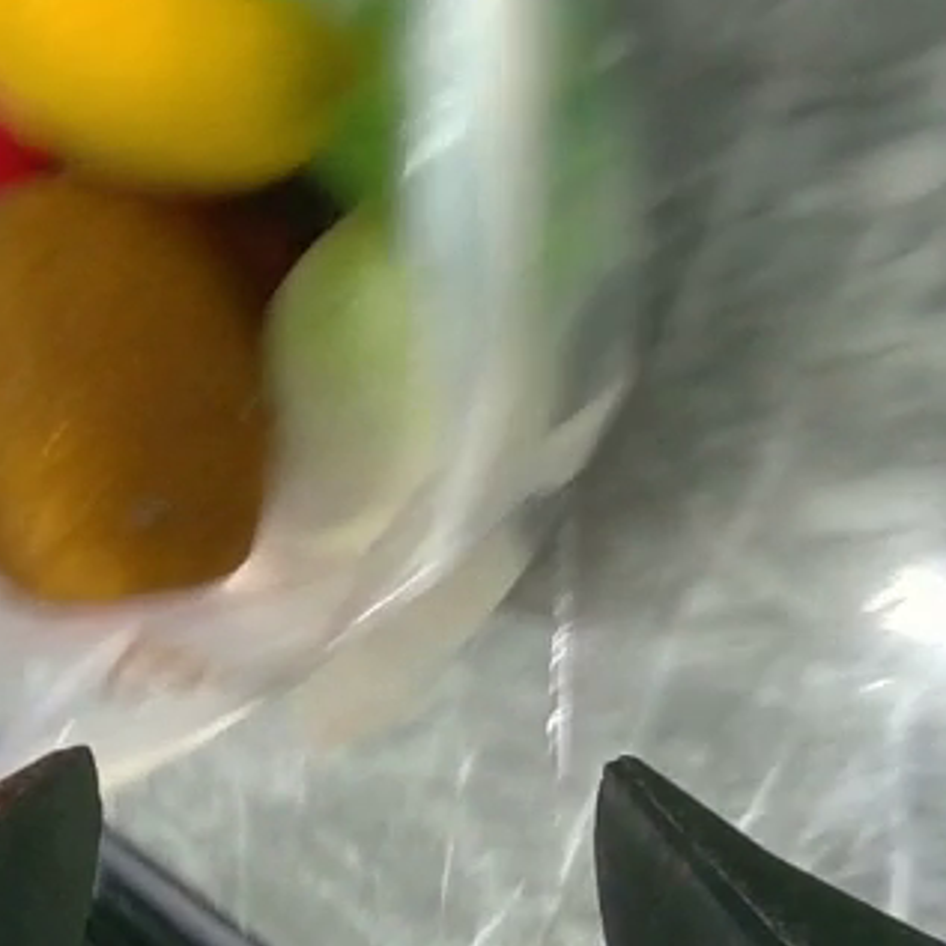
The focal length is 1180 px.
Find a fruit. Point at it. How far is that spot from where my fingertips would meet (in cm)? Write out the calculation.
Where the fingertips would meet: pixel (339, 787), depth ≈ 14.9 cm
Fruit: pixel (76, 317), depth ≈ 17.0 cm
Ahead = object depth - fingertip depth = 17.0 - 14.9 = 2.1 cm
Right of the fingertips ≈ -3.9 cm
Down from the fingertips ≈ -6.6 cm
Total distance = √(ahead² + right² + down²) = √(2.1² + (-3.9)² + (-6.6)²) = 7.9 cm
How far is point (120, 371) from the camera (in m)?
0.17
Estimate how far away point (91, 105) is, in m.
0.15
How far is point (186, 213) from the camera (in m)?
0.18
